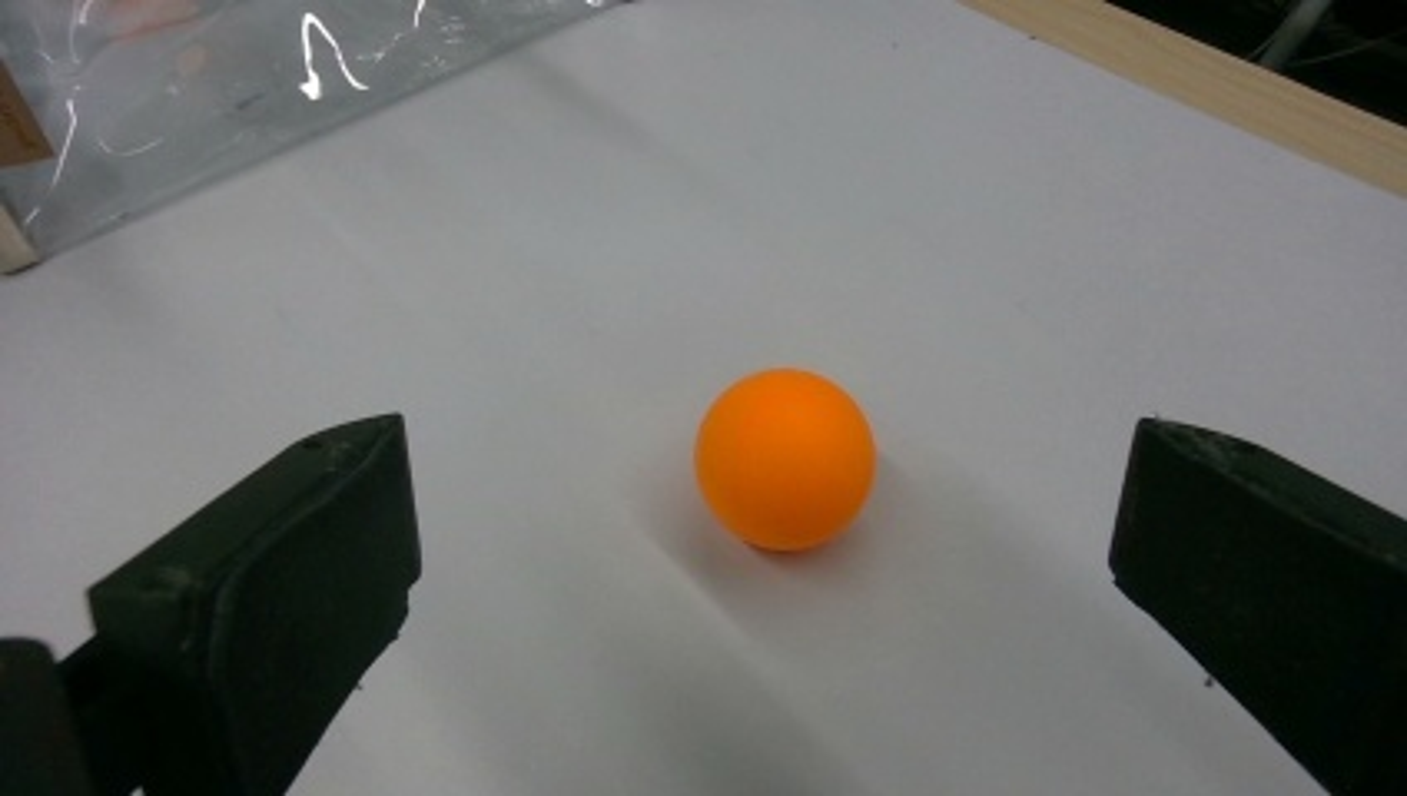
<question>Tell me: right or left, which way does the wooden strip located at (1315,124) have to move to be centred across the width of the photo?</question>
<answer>left</answer>
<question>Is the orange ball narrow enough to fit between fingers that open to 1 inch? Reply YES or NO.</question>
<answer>NO</answer>
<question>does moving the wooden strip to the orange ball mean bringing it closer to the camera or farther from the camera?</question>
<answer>closer</answer>
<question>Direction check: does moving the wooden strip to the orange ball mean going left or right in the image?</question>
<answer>left</answer>
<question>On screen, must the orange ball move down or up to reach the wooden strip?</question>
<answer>up</answer>
